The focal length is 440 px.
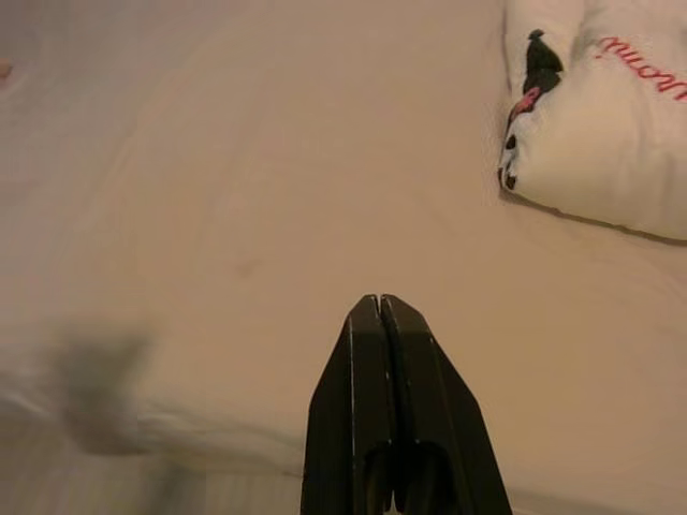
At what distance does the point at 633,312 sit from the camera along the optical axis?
0.393 meters

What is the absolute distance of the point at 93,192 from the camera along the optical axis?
52.3 centimetres

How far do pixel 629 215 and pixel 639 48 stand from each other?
169mm

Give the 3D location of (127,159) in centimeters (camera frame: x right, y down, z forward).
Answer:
(-27.2, -11.9, 55.3)

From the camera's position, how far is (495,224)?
17.48 inches

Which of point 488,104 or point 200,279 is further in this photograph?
point 488,104

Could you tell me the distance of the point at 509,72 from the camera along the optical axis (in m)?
0.573

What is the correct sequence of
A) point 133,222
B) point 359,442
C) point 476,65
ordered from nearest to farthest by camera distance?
point 359,442 → point 133,222 → point 476,65

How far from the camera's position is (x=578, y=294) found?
40.3 cm

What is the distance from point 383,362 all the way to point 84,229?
0.508m

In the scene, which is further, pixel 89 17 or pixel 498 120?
pixel 89 17

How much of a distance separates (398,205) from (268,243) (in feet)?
0.465

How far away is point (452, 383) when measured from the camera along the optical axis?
0.078m

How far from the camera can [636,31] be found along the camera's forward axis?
45.1cm

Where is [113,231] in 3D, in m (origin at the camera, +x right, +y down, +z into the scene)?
(-0.252, -0.025, 0.482)

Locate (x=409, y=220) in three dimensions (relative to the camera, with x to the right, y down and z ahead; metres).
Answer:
(0.069, -0.034, 0.454)

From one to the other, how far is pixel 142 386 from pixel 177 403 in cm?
3.8

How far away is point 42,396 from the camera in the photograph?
42.6cm

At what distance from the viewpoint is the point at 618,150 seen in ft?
1.264

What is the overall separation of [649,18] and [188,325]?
0.567 m

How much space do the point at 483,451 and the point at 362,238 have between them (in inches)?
15.02

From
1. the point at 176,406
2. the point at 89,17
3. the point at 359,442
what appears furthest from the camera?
the point at 89,17

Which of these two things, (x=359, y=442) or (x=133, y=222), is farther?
(x=133, y=222)
